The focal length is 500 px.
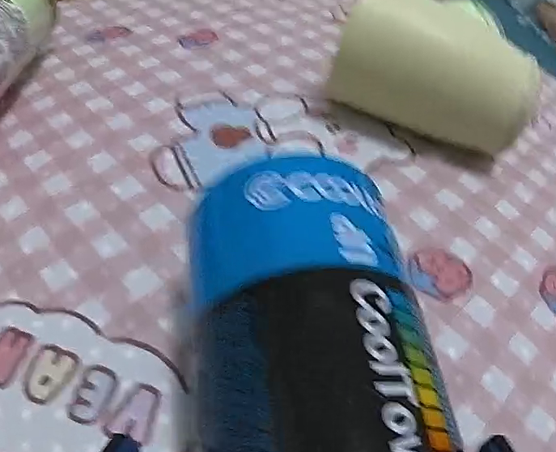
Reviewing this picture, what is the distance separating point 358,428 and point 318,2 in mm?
400

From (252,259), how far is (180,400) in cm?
6.4

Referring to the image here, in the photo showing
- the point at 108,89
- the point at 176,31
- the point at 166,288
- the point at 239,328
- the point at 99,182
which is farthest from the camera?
the point at 176,31

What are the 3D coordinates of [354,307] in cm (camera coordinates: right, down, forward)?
(1.7, 1.8, 10.7)

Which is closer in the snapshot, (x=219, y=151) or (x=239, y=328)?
(x=239, y=328)

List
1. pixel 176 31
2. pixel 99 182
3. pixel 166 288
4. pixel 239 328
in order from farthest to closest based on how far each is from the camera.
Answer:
pixel 176 31 > pixel 99 182 > pixel 166 288 > pixel 239 328

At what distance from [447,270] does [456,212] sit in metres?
0.042

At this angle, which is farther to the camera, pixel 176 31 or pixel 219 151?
pixel 176 31

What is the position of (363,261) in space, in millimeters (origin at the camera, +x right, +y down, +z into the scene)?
(20, 8, 117)

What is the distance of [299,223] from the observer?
12.2 cm

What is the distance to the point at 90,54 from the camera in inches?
11.89

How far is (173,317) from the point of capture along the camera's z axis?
173 mm

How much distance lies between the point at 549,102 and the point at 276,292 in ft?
1.149

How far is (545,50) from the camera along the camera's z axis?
128.0cm

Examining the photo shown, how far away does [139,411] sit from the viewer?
0.482ft

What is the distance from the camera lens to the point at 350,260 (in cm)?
11.5

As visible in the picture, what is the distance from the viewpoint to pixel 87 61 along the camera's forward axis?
11.63 inches

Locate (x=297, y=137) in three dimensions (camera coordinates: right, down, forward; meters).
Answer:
(0.010, -0.047, 0.259)

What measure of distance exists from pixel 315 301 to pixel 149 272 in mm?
98

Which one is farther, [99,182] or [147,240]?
[99,182]

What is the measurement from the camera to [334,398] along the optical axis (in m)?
0.093

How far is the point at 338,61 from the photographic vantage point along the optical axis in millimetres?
241

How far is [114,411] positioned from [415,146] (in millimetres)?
208
